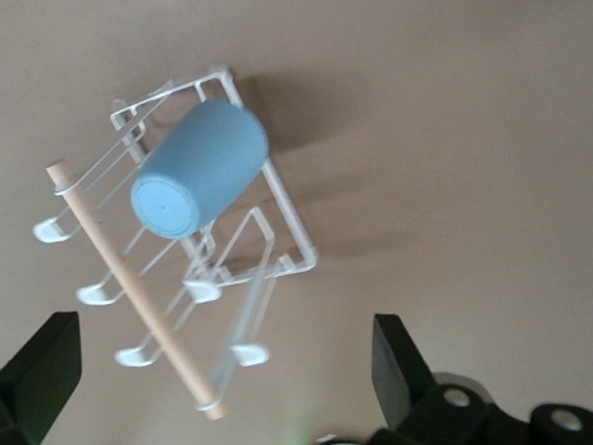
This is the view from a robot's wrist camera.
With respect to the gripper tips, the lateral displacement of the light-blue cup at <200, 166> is 0.029 m left.
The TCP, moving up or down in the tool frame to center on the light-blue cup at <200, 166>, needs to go 0.040 m up.
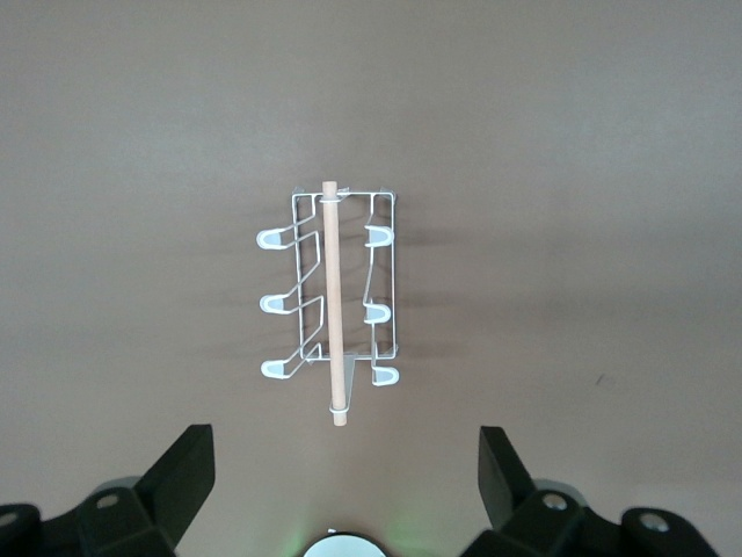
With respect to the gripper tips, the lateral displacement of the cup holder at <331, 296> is 0.033 m left.
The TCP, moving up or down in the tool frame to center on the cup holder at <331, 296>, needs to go 0.025 m up.
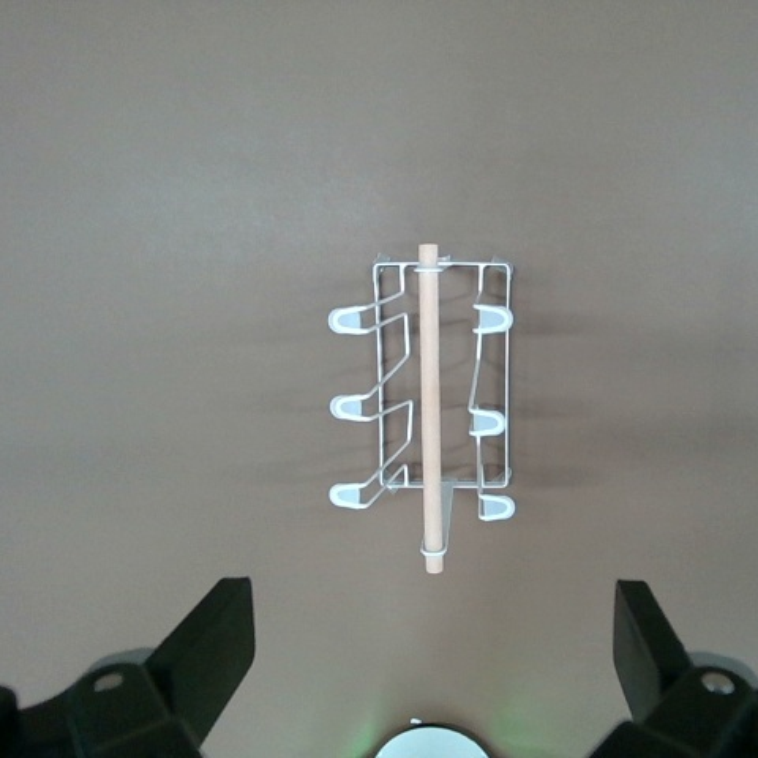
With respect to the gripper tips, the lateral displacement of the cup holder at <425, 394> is 0.024 m left.
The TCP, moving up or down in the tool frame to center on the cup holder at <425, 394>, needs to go 0.031 m up.
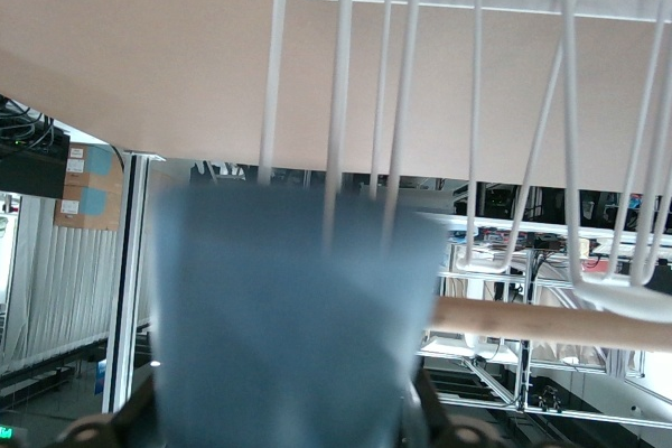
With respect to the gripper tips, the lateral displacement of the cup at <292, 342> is 0.005 m right.
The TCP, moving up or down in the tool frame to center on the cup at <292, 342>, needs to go 0.043 m up.
